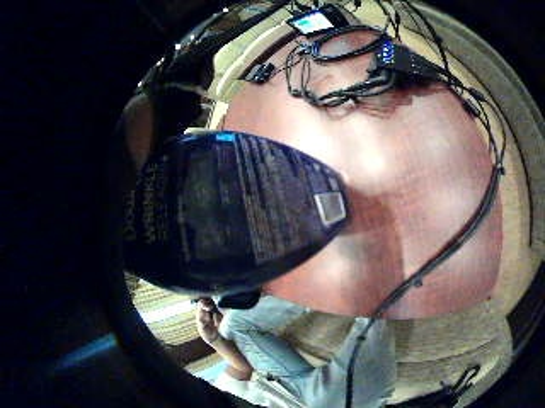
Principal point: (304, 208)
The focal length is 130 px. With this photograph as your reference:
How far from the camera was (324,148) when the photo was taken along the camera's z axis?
174mm

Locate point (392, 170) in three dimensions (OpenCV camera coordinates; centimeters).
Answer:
(9.7, -4.2, 12.2)

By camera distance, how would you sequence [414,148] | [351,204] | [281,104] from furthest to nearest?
[281,104] > [351,204] > [414,148]

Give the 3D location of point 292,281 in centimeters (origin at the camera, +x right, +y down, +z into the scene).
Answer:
(-2.6, 14.8, 23.8)

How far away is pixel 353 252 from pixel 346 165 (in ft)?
0.368

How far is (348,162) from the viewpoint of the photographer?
15.4cm

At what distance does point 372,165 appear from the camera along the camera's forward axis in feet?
0.446

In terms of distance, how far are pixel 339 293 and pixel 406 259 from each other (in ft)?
0.358

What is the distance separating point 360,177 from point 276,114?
22.7cm

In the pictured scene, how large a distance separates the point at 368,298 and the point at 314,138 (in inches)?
9.76

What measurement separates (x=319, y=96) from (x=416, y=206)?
0.217m

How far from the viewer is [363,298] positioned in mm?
147

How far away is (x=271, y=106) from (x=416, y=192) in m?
0.327

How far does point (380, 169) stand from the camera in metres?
0.130

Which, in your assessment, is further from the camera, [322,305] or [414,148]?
[322,305]

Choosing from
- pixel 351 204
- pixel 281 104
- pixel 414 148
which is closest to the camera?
pixel 414 148

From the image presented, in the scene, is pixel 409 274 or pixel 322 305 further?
pixel 322 305

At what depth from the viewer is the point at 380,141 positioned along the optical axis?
126mm

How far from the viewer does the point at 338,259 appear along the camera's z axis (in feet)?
0.557

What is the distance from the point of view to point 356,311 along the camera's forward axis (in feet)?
0.497

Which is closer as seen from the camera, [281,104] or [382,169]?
[382,169]

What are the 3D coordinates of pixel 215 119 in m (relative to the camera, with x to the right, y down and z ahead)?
(-1.118, -1.114, 1.173)

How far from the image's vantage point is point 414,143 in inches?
3.97
